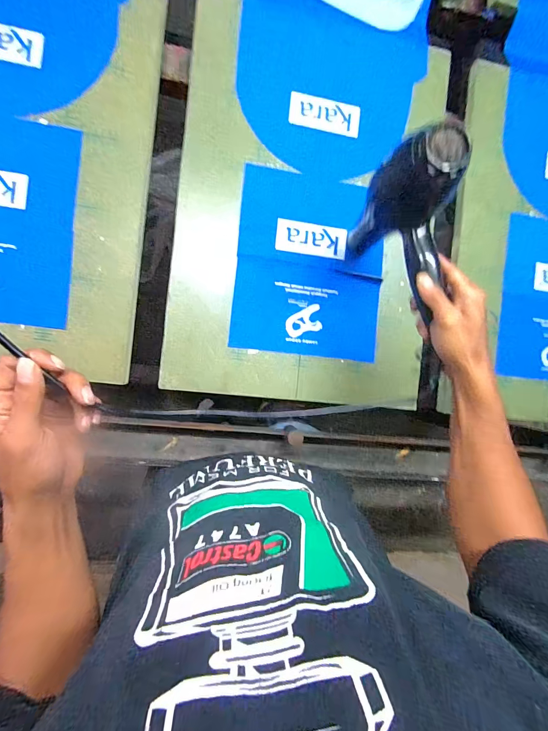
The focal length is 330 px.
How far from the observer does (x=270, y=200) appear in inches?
21.26

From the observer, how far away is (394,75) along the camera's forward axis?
0.58 metres

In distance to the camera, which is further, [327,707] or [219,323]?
[219,323]

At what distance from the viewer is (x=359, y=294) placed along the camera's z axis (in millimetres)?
567

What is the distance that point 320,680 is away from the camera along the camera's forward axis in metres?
0.17

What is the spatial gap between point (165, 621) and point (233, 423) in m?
0.33

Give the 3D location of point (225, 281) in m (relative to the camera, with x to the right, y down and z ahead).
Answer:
(-0.079, -0.136, 0.526)

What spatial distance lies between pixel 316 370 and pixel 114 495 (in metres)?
0.37

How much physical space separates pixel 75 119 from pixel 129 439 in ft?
1.64

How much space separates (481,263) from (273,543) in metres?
0.59

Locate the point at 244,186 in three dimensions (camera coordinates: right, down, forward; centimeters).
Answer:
(-4.9, -29.4, 53.3)

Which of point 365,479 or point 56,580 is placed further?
point 365,479

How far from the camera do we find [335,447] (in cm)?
57.8

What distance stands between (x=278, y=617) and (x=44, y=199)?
61.4 cm

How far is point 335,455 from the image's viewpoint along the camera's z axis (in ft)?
1.87

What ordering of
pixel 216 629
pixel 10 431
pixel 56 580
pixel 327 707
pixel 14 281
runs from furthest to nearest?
1. pixel 14 281
2. pixel 56 580
3. pixel 10 431
4. pixel 216 629
5. pixel 327 707

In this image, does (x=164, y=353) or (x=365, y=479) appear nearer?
(x=164, y=353)

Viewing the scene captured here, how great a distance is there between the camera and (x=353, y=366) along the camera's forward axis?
0.57m

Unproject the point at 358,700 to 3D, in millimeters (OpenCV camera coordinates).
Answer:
(42, 165, 162)

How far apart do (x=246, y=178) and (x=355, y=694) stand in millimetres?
604

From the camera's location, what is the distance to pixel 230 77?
52.2 cm

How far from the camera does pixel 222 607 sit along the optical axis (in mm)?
221

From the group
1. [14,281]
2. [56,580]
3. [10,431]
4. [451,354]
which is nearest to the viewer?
[10,431]
